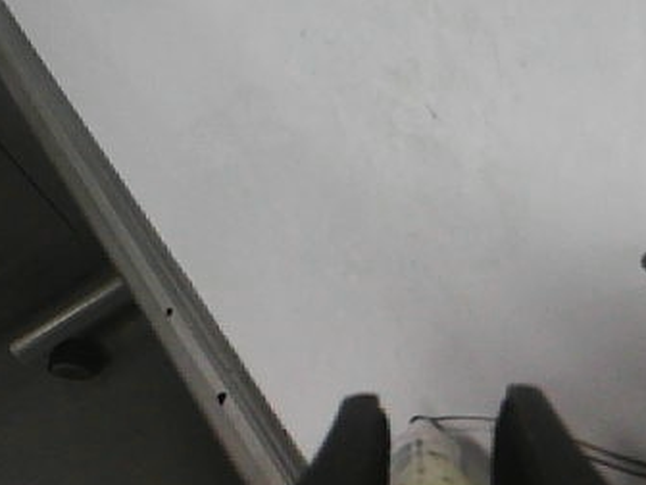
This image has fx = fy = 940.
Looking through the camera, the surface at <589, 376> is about 17.3 cm away.
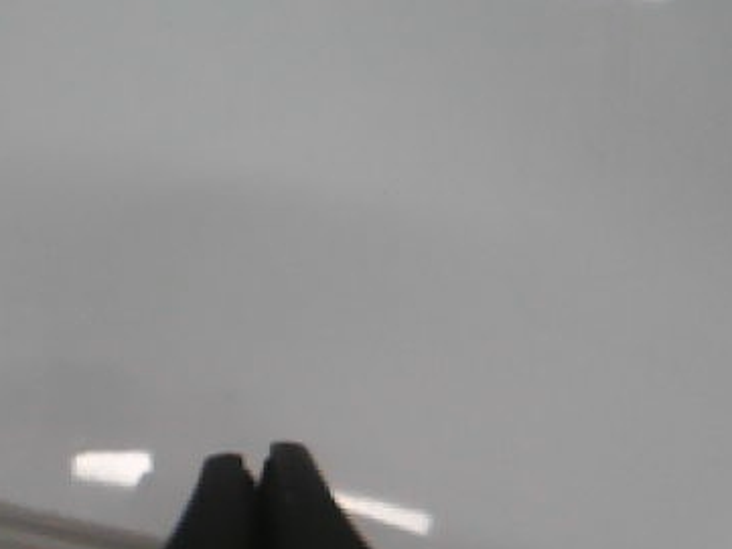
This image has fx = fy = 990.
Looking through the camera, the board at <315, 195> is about 16.6 cm away.
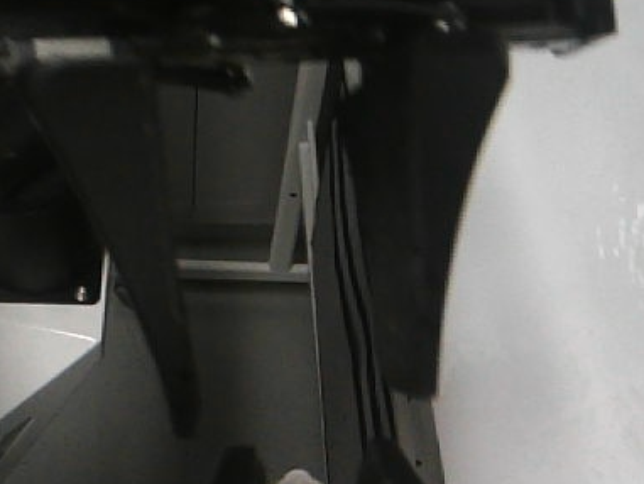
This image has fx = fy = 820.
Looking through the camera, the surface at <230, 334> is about 143.2 cm away.
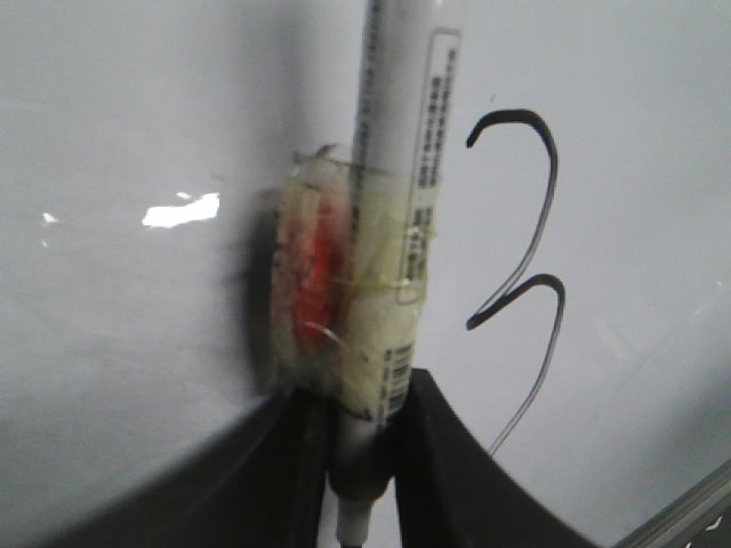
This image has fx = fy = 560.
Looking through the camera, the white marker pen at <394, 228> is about 8.5 cm away.
